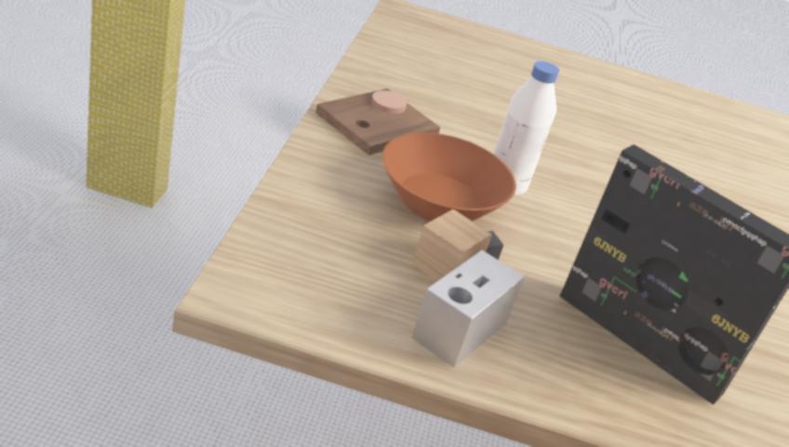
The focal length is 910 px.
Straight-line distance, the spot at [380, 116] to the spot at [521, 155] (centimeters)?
19.6

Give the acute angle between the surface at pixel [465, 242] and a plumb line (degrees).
89

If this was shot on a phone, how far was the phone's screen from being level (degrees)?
56

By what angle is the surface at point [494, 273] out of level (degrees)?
0

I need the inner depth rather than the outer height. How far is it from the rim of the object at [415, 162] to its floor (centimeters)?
3.9

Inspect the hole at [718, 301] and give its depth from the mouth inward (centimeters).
0.8

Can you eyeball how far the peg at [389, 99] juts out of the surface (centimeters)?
0.8

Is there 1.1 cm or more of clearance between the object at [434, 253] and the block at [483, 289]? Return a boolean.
True

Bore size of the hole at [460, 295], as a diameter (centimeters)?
2.4

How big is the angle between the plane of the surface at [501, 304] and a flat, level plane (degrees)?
90

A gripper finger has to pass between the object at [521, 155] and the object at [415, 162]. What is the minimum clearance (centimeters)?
1.0

